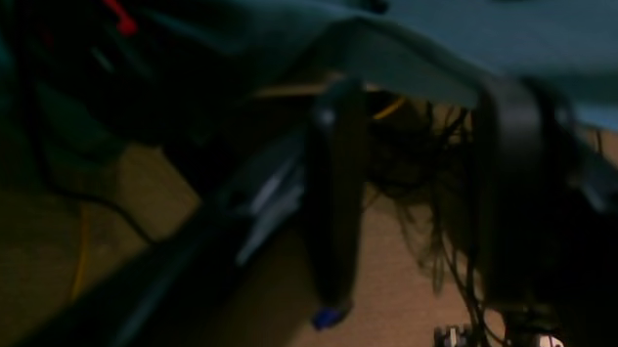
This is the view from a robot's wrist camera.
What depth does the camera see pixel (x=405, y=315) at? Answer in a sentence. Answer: Measured from the camera, pixel (x=405, y=315) is 90 centimetres away.
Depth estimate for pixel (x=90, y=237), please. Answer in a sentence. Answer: The distance from the camera to pixel (x=90, y=237) is 93 centimetres.
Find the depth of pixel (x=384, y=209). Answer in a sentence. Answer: The range from the camera to pixel (x=384, y=209) is 95 centimetres.
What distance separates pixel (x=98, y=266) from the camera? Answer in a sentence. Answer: Pixel (x=98, y=266) appears at a camera distance of 92 centimetres.
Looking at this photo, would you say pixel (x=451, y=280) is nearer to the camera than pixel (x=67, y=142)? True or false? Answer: False
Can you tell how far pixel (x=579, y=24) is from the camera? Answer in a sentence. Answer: The picture puts pixel (x=579, y=24) at a depth of 20 centimetres.
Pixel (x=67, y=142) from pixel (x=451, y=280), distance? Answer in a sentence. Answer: distance from pixel (x=67, y=142) to pixel (x=451, y=280) is roughly 78 centimetres
